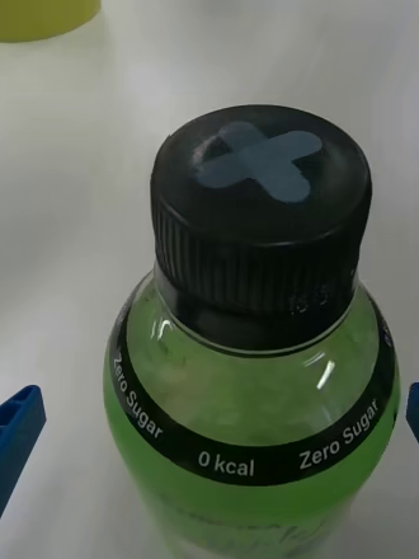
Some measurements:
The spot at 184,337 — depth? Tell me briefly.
Looking through the camera, the spot at 184,337 is about 3.3 inches away.
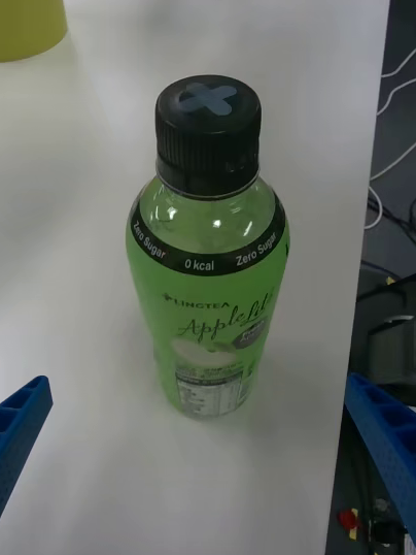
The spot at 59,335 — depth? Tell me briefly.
Looking through the camera, the spot at 59,335 is about 12.0 inches away.
